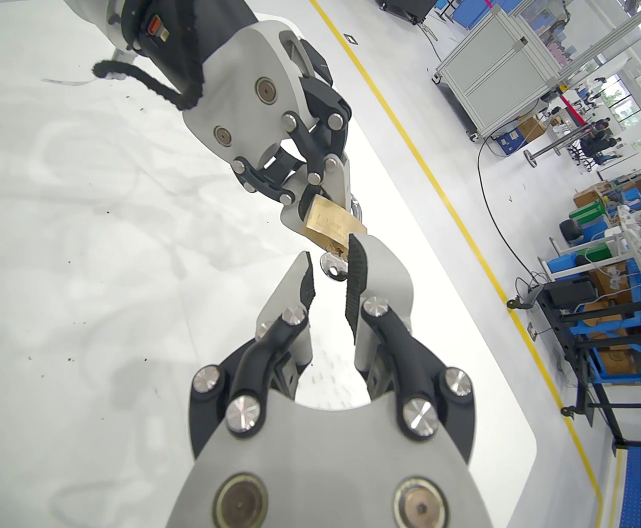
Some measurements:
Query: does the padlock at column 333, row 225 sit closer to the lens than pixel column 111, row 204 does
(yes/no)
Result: Yes.
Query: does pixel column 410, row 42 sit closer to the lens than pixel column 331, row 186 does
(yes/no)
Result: No.
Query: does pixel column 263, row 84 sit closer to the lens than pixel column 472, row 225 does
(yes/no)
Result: Yes.
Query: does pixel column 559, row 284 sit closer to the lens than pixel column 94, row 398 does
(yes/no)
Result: No.
